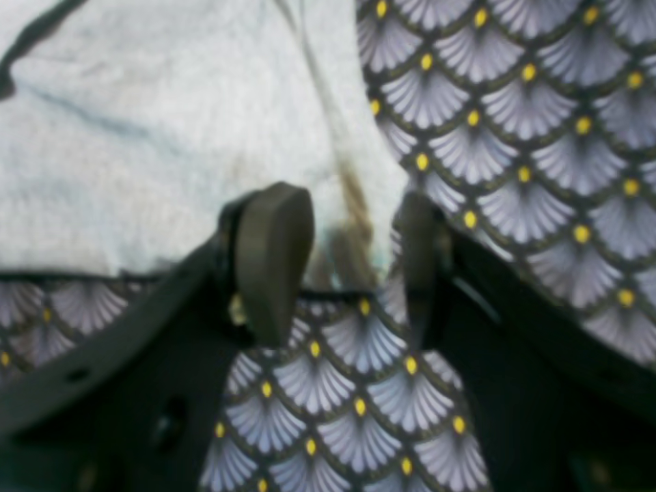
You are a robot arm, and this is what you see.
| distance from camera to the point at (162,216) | 15.8 centimeters |
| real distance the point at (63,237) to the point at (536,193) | 19.3 centimeters |
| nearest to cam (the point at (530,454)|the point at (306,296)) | the point at (530,454) |
